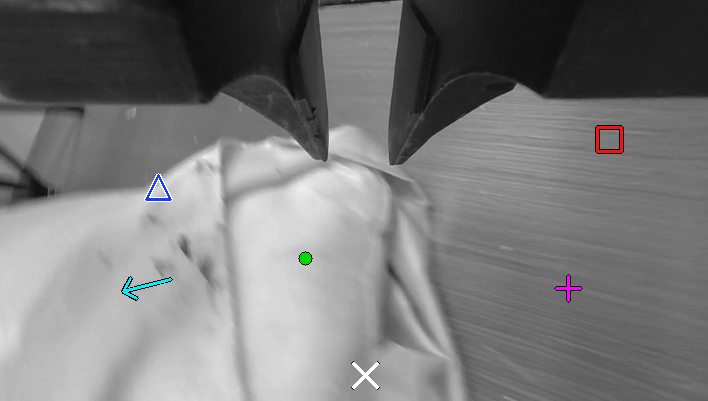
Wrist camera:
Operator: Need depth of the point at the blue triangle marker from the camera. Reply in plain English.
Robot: From where the picture was taken, the point at the blue triangle marker is about 8.5 in away.
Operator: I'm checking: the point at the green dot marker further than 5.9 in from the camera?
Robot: Yes.
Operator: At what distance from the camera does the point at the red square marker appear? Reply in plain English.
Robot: The distance between the lens and the point at the red square marker is 9.9 in.
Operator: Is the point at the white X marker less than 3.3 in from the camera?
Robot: No.
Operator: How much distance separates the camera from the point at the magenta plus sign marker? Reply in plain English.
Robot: Seen from the camera, the point at the magenta plus sign marker lies at a depth of 9.5 in.
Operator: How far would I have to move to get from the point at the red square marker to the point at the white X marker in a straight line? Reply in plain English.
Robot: The direct distance between the point at the red square marker and the point at the white X marker works out to 9.0 in.
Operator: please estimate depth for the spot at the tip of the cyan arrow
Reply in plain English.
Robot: The spot at the tip of the cyan arrow lies at roughly 7.0 in from the camera.
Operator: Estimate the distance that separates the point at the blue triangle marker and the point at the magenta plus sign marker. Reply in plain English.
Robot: Between the point at the blue triangle marker and the point at the magenta plus sign marker, the distance is 10.7 in.
